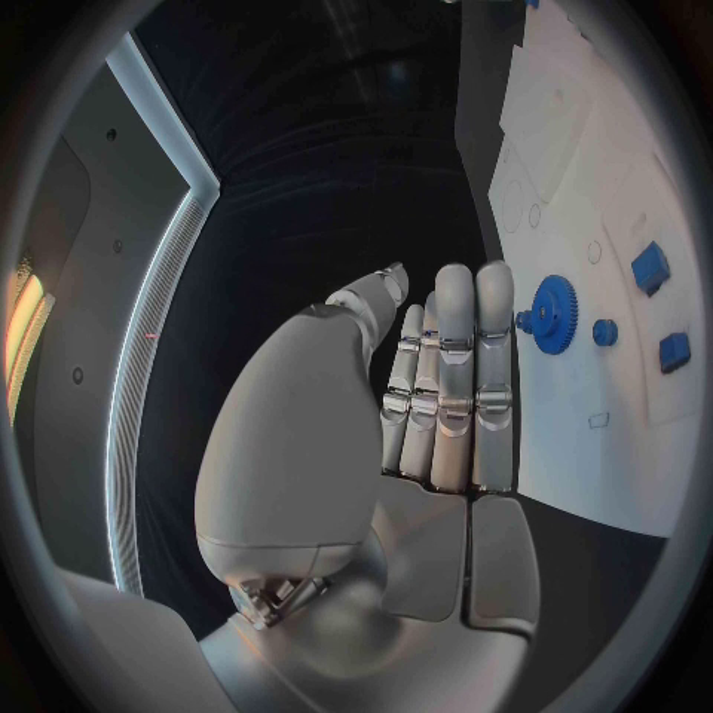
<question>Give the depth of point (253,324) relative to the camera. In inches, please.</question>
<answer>Roughly 30.5 in.</answer>
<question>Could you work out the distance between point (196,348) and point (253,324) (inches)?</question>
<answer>Roughly 17.1 in.</answer>
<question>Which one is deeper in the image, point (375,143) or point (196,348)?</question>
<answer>Point (196,348).</answer>
